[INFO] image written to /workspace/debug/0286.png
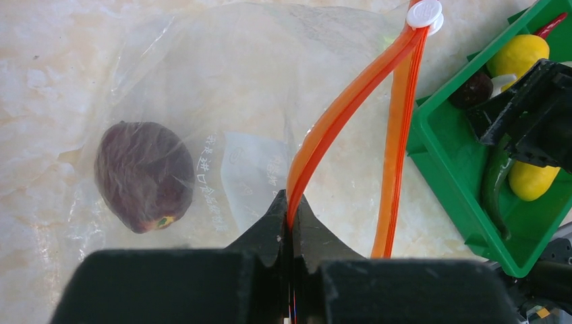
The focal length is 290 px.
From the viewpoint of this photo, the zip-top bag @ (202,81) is 30 centimeters away.
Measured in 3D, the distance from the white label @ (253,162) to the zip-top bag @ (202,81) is 10 centimeters.
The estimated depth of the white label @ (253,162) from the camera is 31 centimeters.
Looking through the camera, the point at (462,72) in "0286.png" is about 35 centimeters away.
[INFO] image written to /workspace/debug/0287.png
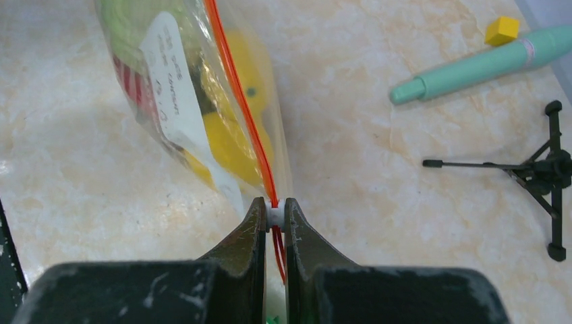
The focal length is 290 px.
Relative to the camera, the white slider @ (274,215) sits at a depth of 12 centimeters.
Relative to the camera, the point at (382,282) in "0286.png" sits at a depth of 3 centimeters.
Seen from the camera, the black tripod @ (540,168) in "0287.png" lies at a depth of 30 centimeters.
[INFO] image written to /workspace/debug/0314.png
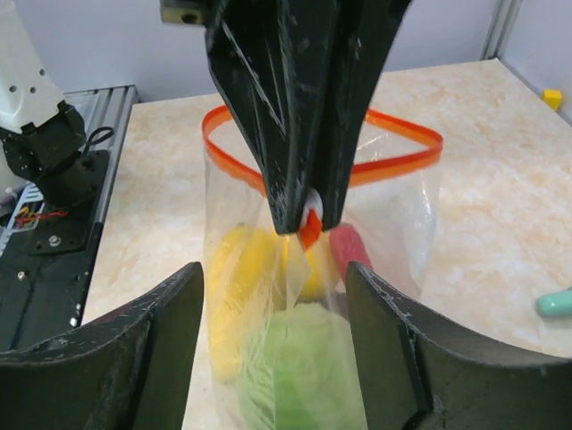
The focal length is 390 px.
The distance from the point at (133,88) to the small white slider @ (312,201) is 72 centimeters.
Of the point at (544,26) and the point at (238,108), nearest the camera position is the point at (238,108).
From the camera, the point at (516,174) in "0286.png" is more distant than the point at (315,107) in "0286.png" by 7 centimeters.
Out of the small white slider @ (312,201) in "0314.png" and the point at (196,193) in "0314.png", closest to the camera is the small white slider @ (312,201) in "0314.png".
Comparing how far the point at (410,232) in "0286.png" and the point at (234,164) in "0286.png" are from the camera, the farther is the point at (410,232) in "0286.png".
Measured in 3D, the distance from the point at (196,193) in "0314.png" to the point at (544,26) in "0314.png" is 65 centimeters.
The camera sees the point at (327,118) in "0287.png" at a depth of 36 centimeters.
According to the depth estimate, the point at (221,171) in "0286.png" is 30 centimeters from the camera.
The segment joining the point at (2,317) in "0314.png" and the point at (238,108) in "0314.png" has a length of 42 centimeters.
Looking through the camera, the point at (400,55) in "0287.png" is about 38 centimeters away.
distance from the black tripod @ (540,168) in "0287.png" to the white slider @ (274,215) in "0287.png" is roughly 33 centimeters
